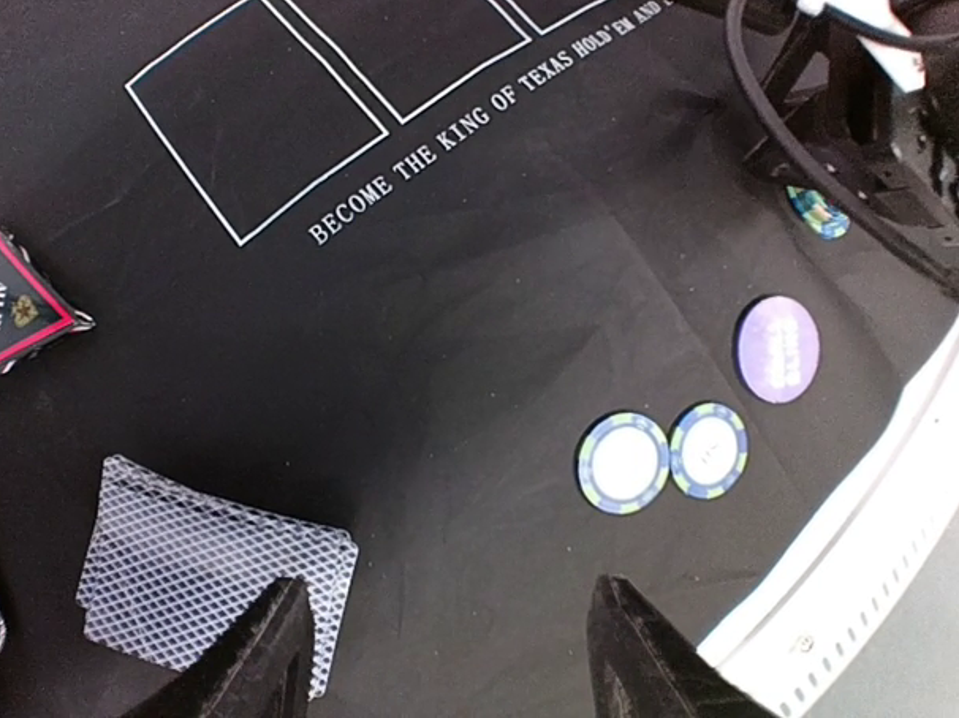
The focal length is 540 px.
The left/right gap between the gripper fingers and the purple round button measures 5.7 in to the right.
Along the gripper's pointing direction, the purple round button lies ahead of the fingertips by 4.9 in.
